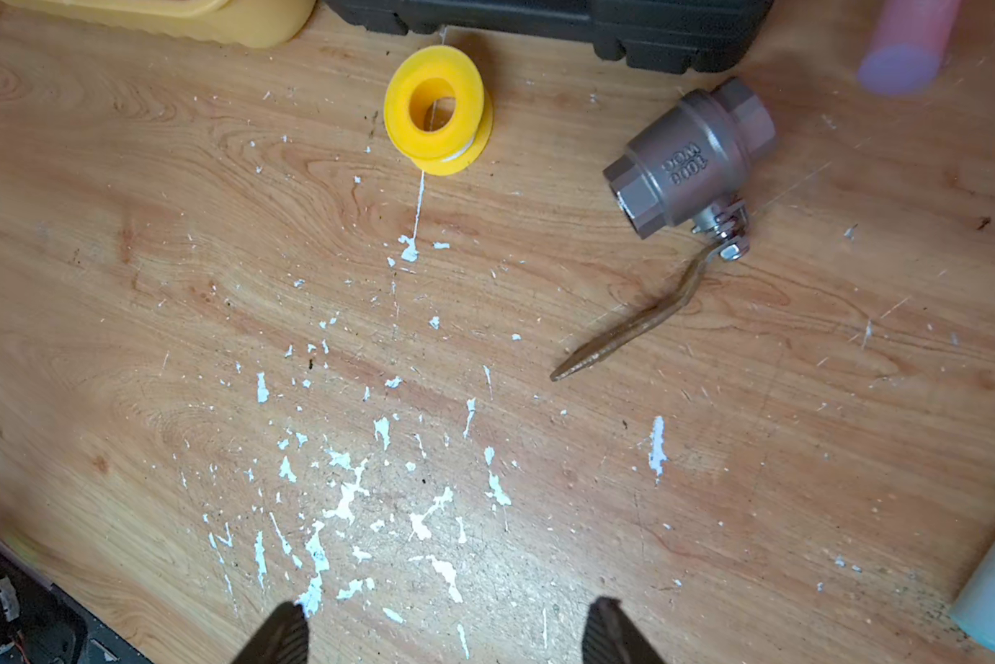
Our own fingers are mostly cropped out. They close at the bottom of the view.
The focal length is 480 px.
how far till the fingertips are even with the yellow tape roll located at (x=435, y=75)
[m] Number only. 0.24
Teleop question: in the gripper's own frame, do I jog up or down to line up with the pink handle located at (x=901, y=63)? up
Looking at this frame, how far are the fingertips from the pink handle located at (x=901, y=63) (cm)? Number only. 25
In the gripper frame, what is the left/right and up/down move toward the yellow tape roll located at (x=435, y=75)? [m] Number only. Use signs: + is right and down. [-0.01, -0.10]
